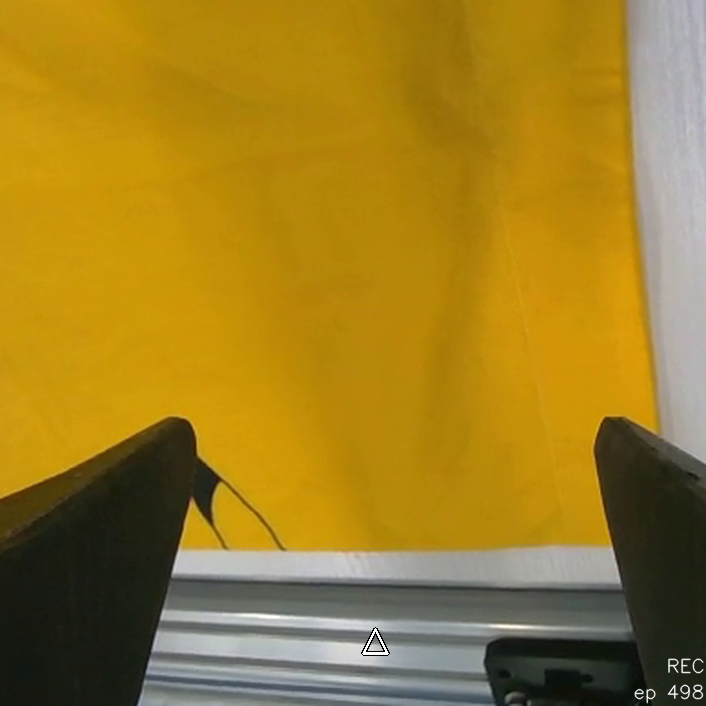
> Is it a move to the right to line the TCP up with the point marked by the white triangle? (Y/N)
N
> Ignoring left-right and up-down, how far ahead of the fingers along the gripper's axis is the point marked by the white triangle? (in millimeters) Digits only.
35
